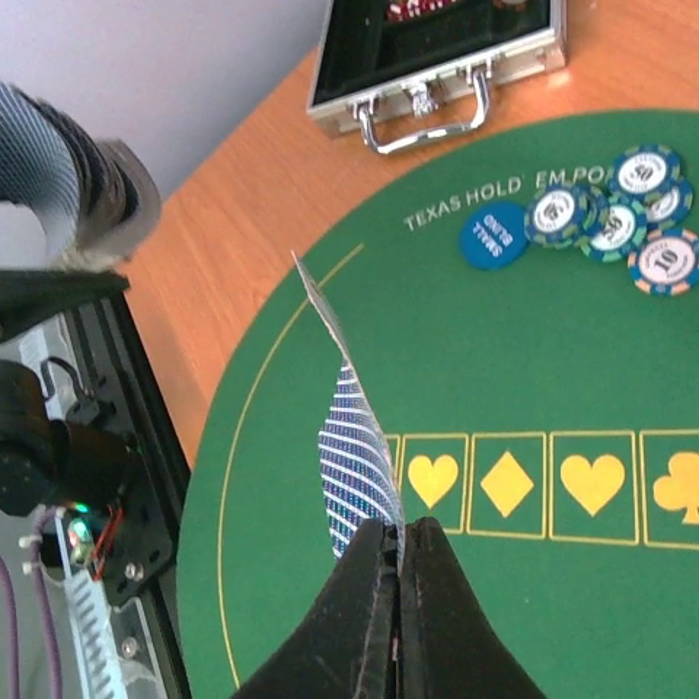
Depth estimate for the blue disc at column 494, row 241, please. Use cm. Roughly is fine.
37
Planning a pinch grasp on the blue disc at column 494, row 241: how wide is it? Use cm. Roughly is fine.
4
